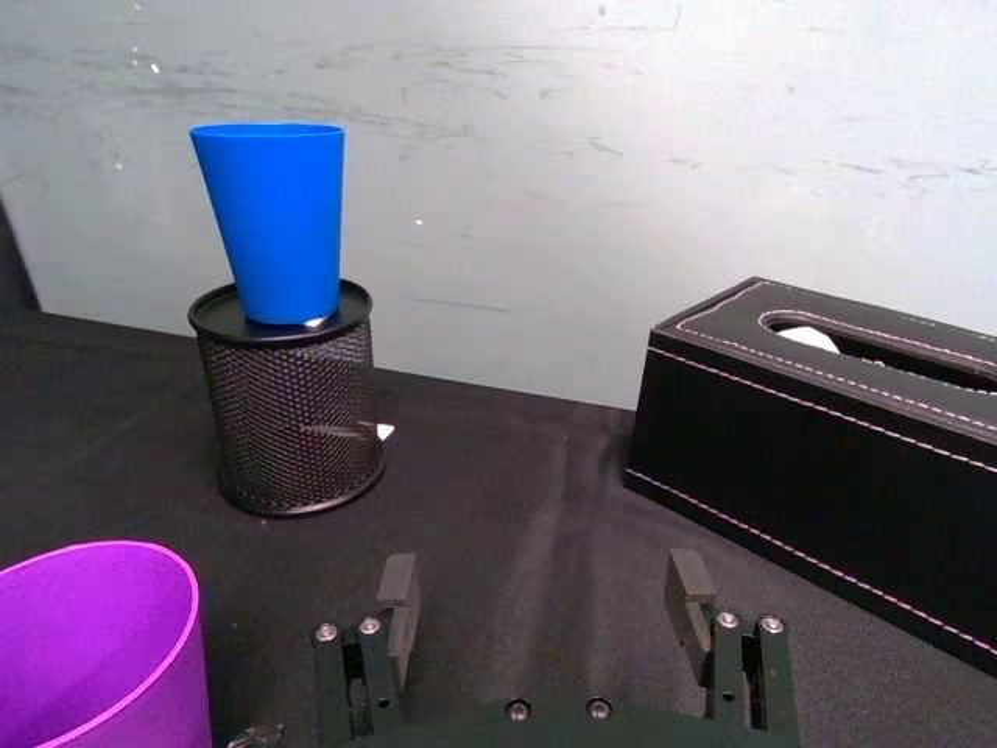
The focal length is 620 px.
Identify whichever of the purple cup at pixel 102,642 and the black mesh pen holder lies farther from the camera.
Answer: the black mesh pen holder
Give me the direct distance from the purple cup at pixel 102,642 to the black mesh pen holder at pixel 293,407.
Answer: about 122 mm
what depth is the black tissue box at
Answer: about 253 mm
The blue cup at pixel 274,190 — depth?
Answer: about 246 mm
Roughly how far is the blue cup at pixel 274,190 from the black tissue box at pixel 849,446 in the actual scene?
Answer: about 258 mm
